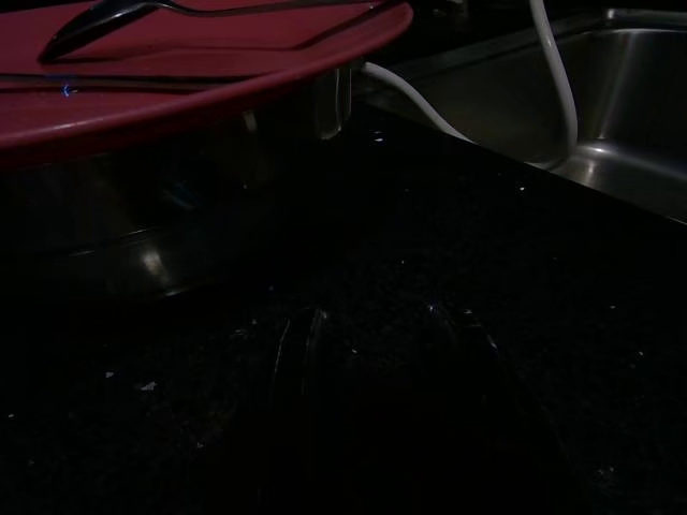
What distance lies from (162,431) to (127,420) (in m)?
0.013

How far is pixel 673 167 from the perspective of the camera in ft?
1.879

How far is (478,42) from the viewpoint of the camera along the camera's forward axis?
0.501m

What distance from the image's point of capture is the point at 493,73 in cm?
50.0

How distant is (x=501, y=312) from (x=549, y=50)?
12.33 inches

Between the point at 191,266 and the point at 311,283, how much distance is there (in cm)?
4.9

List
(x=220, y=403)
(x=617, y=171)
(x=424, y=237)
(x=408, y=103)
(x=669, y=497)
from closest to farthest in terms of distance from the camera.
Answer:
(x=669, y=497) → (x=220, y=403) → (x=424, y=237) → (x=408, y=103) → (x=617, y=171)

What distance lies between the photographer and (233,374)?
13.4 cm

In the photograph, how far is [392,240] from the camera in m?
0.181

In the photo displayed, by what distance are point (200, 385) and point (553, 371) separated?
10.4 centimetres

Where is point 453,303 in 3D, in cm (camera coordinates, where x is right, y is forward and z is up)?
(3.7, 14.8, -1.6)

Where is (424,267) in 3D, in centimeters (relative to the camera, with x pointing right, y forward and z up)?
(3.0, 16.5, -0.4)

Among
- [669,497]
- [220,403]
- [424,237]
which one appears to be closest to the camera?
[669,497]

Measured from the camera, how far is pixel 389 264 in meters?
0.169

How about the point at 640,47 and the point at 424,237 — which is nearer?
the point at 424,237

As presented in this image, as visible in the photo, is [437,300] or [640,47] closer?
[437,300]

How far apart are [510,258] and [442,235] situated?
2.9 cm

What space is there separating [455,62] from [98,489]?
1.622 feet

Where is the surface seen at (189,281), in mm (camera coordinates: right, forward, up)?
(-62, 173, -10)

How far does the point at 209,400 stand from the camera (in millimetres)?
128

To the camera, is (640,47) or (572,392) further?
(640,47)

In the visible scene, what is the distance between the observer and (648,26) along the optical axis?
0.539 metres

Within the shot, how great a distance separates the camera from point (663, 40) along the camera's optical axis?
53.2cm
